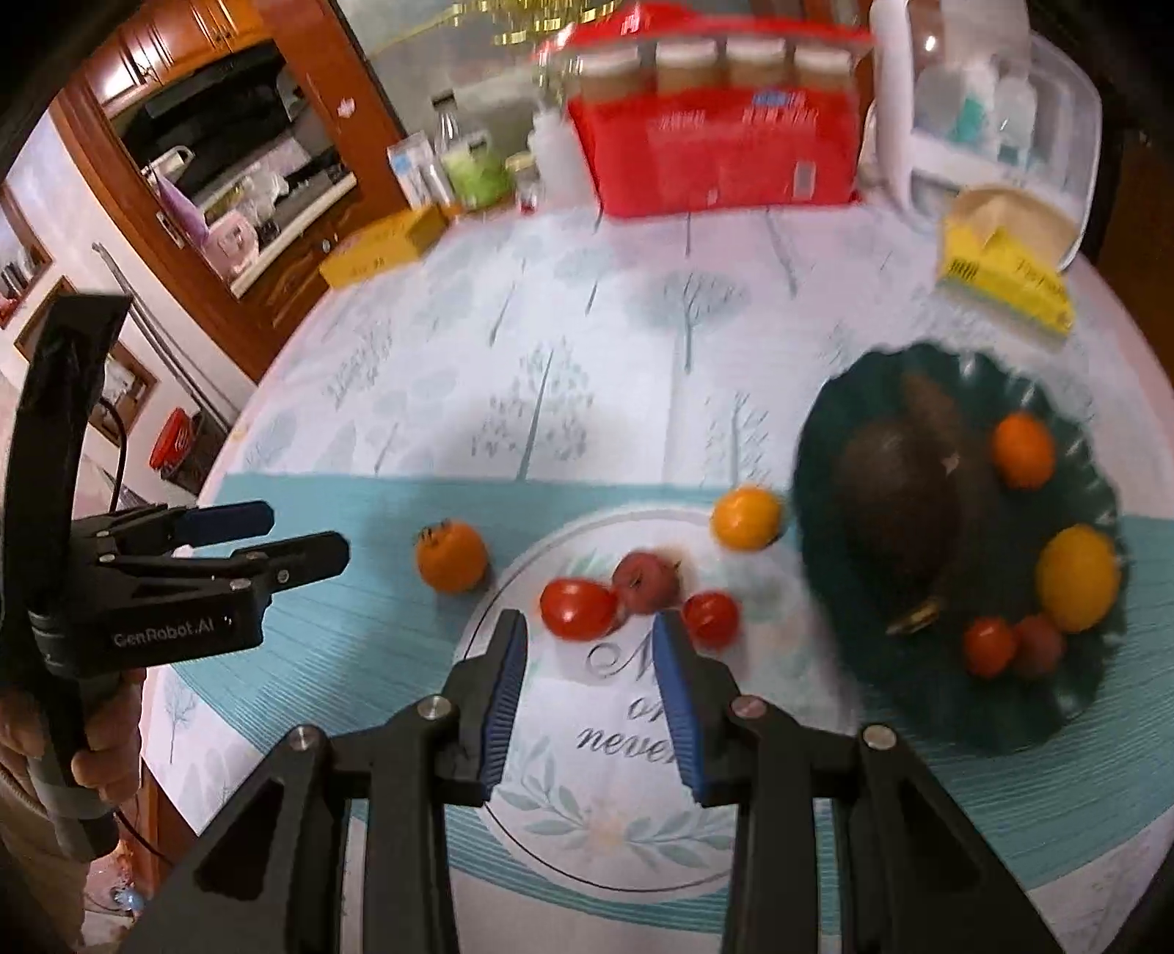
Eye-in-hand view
Report the vector from the camera to the dark avocado as three numbers in millimeters, with axes x right, y up, z backward.
(127, 0, -153)
